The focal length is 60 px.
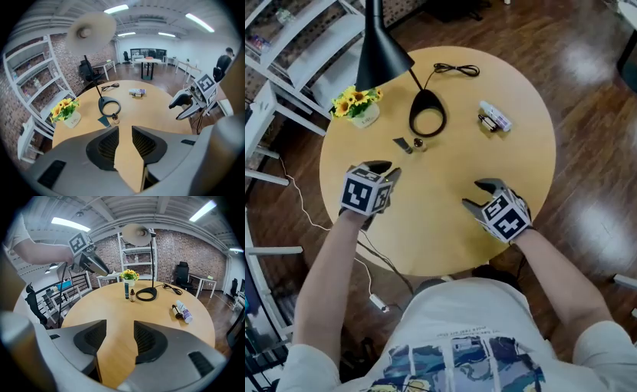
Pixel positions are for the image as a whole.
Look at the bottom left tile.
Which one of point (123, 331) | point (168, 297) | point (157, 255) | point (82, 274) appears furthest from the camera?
point (82, 274)

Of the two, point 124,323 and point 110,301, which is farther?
point 110,301

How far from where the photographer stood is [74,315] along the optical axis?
28.9 centimetres

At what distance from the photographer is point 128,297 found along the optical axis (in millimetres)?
409

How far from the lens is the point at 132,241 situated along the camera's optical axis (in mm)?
277

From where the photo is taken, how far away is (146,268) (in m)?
2.033

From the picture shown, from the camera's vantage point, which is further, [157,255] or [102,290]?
[157,255]

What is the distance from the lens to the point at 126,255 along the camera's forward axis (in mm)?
2055

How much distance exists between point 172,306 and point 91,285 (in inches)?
141.92

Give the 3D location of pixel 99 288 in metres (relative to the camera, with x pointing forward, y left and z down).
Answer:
(0.701, 0.272, -0.041)

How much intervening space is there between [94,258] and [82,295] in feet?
9.966

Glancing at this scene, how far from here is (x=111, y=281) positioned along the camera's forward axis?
2.744 meters

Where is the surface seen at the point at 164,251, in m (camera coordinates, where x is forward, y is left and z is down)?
(1.560, -1.600, -1.488)

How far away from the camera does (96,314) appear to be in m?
0.294

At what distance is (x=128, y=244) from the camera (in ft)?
6.020

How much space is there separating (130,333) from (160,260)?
2522 millimetres

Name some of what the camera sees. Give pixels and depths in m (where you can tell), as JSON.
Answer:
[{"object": "short black bottle", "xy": [177, 311]}, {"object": "slim teal bottle", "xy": [126, 290], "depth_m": 0.382}]

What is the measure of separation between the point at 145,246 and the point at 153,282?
2.142 meters
